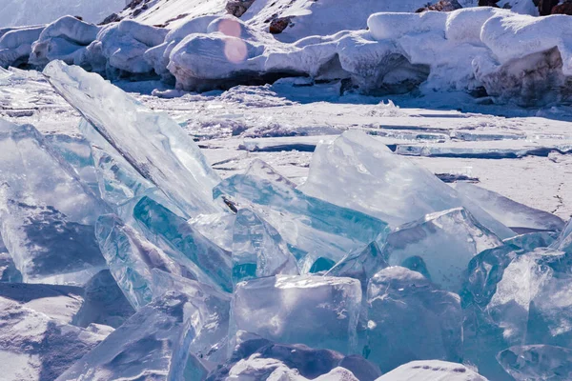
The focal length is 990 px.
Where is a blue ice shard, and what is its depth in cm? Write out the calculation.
Position in the image: (382, 183)
Edge pixels: (312, 160), (514, 234)
Apparent span = sqrt((514 - 312)^2 + (234 - 160)^2) = 215 px
Real span: about 97.6 cm
Depth = focal length * real span / apparent span = 990 * 97.6 / 215 = 449.4 cm
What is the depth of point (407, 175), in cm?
446.7
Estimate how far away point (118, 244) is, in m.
4.138
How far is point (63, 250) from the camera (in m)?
4.227
